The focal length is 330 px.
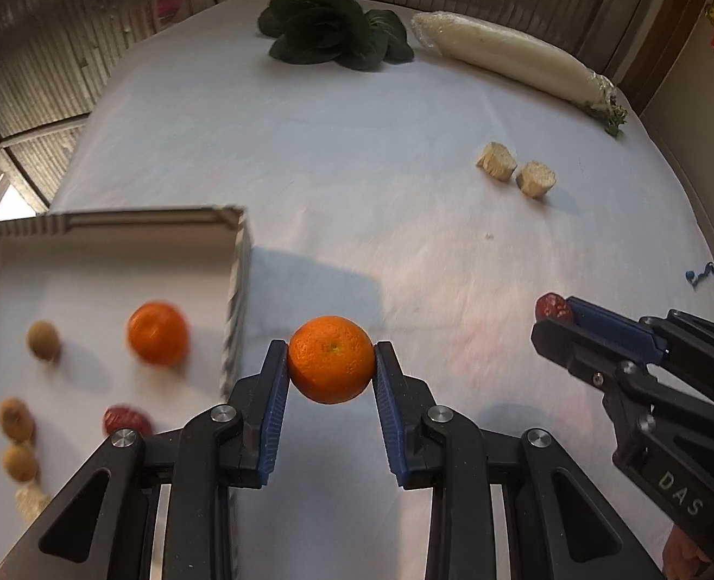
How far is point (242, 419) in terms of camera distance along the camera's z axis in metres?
0.078

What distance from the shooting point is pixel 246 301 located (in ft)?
0.588

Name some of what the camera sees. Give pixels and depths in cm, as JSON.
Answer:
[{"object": "striped box", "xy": [236, 298], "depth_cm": 14.8}, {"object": "mandarin orange", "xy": [331, 359], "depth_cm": 10.7}]

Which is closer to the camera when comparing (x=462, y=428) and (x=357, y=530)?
(x=462, y=428)

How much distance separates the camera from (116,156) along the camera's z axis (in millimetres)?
212

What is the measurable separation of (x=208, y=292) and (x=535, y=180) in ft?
0.841

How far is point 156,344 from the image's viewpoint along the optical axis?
0.137m

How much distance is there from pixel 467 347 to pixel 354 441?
0.085 metres

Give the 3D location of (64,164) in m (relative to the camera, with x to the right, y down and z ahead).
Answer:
(-0.810, -0.342, 0.616)

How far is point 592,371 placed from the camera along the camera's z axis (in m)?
0.102

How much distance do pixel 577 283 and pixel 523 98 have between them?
25.5 cm

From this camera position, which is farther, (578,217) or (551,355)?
(578,217)

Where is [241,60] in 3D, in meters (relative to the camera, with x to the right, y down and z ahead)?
(-0.121, -0.249, 0.285)

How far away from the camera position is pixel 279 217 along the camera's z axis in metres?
0.206

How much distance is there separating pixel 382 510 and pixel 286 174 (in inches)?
8.63

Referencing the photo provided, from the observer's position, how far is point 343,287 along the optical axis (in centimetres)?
19.3

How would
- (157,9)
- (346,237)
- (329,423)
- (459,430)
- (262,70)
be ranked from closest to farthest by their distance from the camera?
1. (459,430)
2. (329,423)
3. (346,237)
4. (262,70)
5. (157,9)

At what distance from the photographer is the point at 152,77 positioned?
26.3 centimetres
